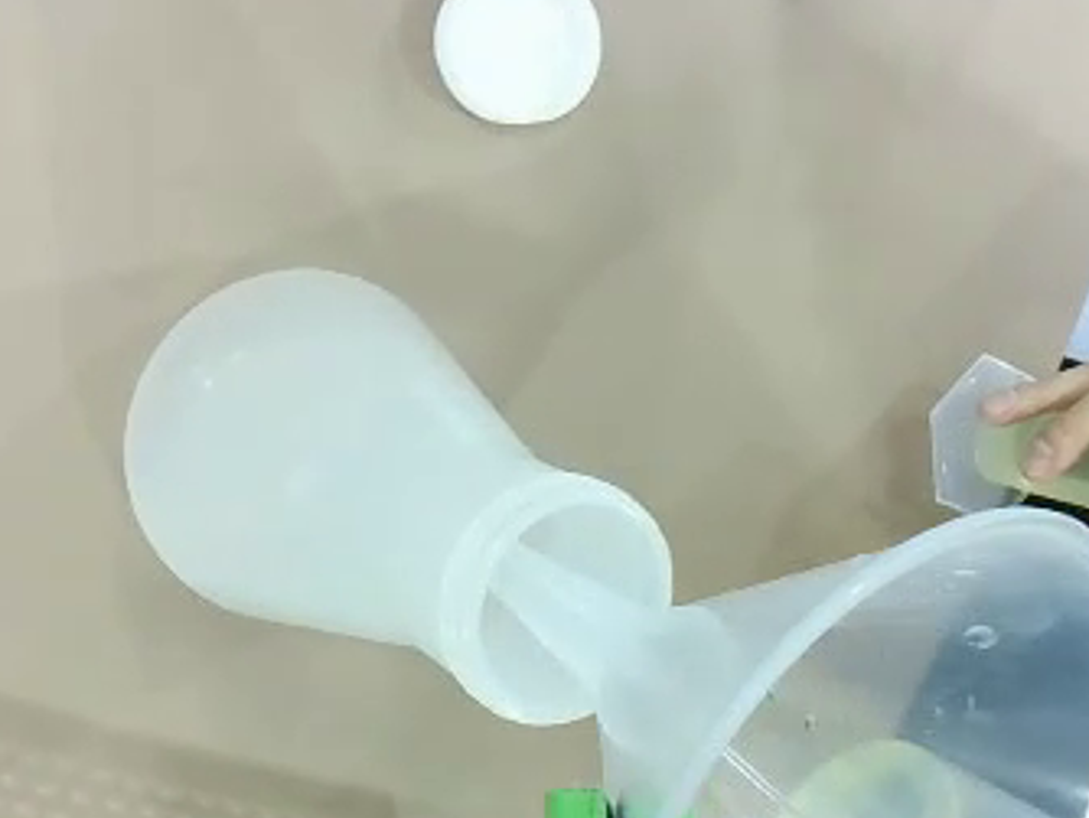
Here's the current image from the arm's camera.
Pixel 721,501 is 0 cm above the work surface.
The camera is 34 cm above the work surface.
